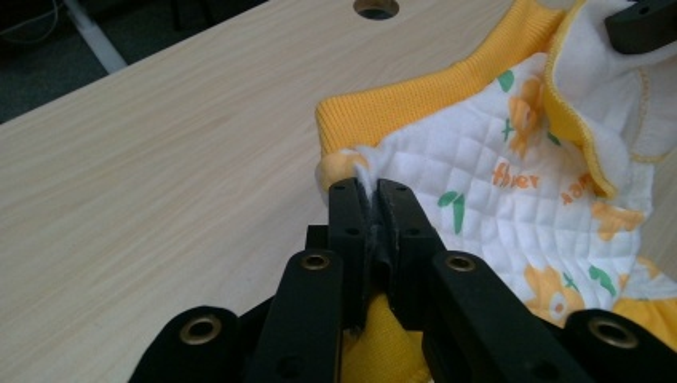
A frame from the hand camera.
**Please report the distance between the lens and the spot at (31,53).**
1365 mm

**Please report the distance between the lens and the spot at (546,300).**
125 mm

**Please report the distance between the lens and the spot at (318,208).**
246 mm

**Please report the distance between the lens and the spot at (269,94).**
302 mm

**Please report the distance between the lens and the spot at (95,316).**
206 mm

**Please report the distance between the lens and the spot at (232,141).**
275 mm

